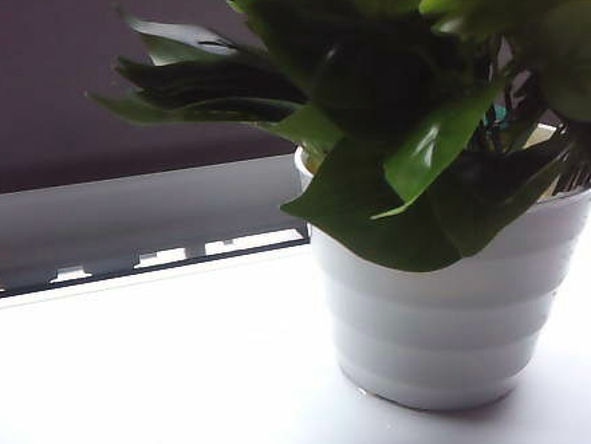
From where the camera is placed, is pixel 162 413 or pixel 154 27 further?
pixel 162 413

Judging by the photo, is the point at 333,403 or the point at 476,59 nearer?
the point at 476,59

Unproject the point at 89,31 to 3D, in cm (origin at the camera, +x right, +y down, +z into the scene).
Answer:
(-17.5, -16.1, 52.0)

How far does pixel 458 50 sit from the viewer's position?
0.202m

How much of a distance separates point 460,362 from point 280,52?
19.2 centimetres

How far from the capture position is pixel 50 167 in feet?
1.796

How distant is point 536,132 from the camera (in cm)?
22.3

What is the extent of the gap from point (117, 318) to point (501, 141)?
308 mm

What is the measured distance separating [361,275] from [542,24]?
159 millimetres

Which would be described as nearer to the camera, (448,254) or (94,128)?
(448,254)

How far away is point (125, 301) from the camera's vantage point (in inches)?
18.06

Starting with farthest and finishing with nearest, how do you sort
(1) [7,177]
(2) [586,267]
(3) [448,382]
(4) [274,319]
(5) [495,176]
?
(1) [7,177]
(2) [586,267]
(4) [274,319]
(3) [448,382]
(5) [495,176]

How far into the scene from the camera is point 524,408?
0.336 meters

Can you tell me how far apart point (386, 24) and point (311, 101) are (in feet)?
0.105

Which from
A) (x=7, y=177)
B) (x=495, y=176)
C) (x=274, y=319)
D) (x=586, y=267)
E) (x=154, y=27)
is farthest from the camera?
(x=7, y=177)

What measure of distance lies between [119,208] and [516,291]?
39.1cm

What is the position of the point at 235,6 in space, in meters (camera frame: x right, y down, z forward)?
(-0.019, -0.068, 0.196)

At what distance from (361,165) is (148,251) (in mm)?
418

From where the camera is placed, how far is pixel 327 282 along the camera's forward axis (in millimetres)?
333

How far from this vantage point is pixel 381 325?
0.314 m

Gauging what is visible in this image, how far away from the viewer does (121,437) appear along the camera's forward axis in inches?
12.54

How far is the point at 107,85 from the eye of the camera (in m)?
0.541

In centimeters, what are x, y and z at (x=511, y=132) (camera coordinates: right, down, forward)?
(7.4, -3.1, 21.8)
